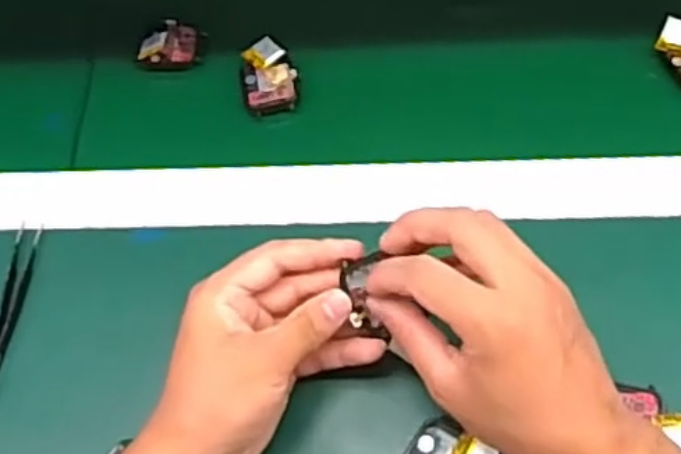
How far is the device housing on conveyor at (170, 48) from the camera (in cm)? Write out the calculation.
Endpoints: (138, 47), (204, 46)
True size ≈ 4.6 cm
Apparent size = √((204 − 138)² + (47 − 46)²) = 66 px
Focal length ≈ 860 px
Depth = focal length × true size ÷ apparent size = 860 × 4.6 ÷ 66 = 59.9 cm
